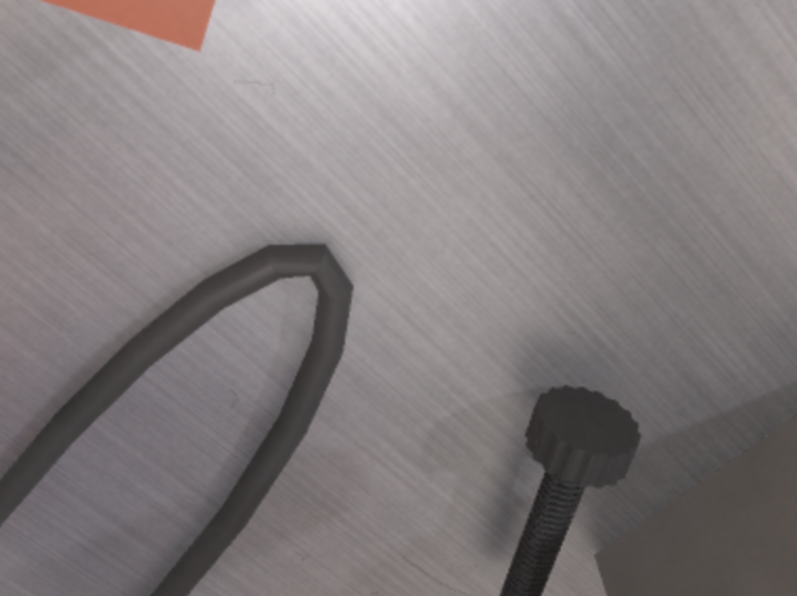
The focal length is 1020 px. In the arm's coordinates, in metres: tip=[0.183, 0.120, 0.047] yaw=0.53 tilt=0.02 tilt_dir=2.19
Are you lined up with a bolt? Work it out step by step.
Bolt: at (576, 456)
Going straight down, the gripper lands at: (297, 300)
Gap right in the image ~ 0.036 m
Gap up in the image ~ -0.015 m
Image right, in the arm's axes = (cos(yaw), sin(yaw)) = (cos(0.53), sin(0.53)) = (0.863, 0.506)
Image up, in the arm's axes = (-sin(yaw), cos(yaw)) = (-0.506, 0.863)
Move = gap right * image right + gap up * image up = 0.036 * (0.863, 0.506) + (-0.015) * (-0.506, 0.863) = (0.039, 0.005) m
Goal = tip + move = (0.183, 0.120) + (0.039, 0.005) = (0.222, 0.125) m
Distance to move = sqrt(0.039**2 + 0.005**2) = 0.039 m
Lined up (within 0.02 m)? 0.039 >= 0.02, so no
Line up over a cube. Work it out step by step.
Cube: at (760, 559)
Going straight down, the gripper lands at: (297, 300)
Gap right in the image ~ 0.062 m
Gap up in the image ~ -0.029 m
Image right, in the arm's axes = (cos(yaw), sin(yaw)) = (cos(0.53), sin(0.53)) = (0.863, 0.506)
Image up, in the arm's axes = (-sin(yaw), cos(yaw)) = (-0.506, 0.863)
Move = gap right * image right + gap up * image up = 0.062 * (0.863, 0.506) + (-0.029) * (-0.506, 0.863) = (0.068, 0.006) m
Goal = tip + move = (0.183, 0.120) + (0.068, 0.006) = (0.251, 0.126) m
Distance to move = sqrt(0.068**2 + 0.006**2) = 0.068 m
Lined up to begin with (within 0.02 m)? 0.068 >= 0.02, so no
